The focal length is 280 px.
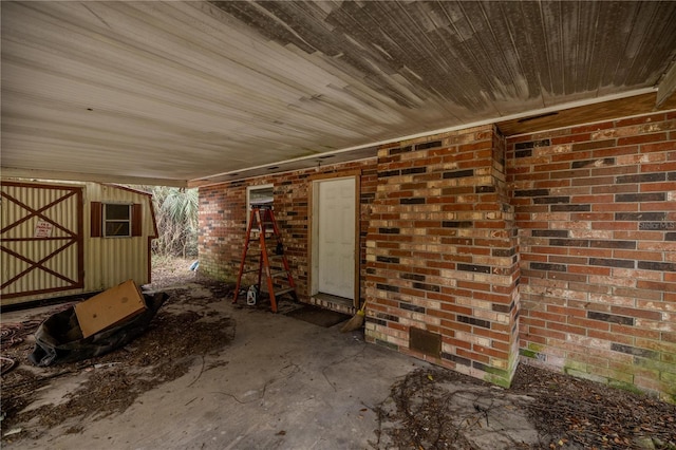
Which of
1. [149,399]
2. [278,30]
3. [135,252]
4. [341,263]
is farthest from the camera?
[135,252]

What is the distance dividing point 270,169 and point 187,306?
2699mm

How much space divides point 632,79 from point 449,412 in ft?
8.35

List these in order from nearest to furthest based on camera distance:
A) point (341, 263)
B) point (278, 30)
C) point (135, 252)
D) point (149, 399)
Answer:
point (278, 30) → point (149, 399) → point (341, 263) → point (135, 252)

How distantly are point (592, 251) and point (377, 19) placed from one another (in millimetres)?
2599

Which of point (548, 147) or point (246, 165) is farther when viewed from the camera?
point (246, 165)

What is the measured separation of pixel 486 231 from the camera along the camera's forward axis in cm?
254

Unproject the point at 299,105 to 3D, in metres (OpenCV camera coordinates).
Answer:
(-0.30, -0.94, 2.21)

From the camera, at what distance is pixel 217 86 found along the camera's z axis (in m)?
1.88

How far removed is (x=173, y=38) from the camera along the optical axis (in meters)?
1.38

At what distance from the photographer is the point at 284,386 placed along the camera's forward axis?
2.43 metres

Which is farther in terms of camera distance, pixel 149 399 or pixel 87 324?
pixel 87 324

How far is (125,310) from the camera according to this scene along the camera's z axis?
10.9 feet

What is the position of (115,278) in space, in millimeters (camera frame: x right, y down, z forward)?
(-4708, 1130, 5992)

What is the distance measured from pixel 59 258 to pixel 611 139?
8.24 metres

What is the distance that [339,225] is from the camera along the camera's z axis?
181 inches

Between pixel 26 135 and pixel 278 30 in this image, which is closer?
pixel 278 30

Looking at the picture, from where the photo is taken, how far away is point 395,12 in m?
1.22

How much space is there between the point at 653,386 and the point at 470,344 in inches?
52.0

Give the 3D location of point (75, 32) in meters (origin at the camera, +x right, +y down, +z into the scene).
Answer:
(-1.23, -0.90, 1.33)

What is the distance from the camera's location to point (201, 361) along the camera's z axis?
2.87 m

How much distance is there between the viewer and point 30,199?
505 cm

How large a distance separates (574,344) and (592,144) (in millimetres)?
1768
